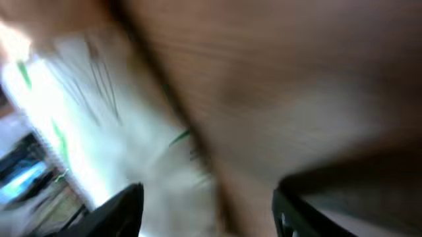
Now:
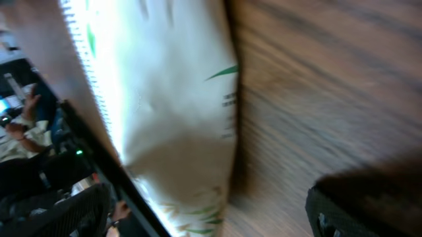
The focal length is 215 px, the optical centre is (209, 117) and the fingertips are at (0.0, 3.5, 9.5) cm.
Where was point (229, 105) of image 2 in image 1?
[195, 159]
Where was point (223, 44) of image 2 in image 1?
[169, 119]
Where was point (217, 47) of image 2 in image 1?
[163, 123]
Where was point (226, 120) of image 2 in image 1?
[197, 170]
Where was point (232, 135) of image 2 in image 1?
[207, 181]
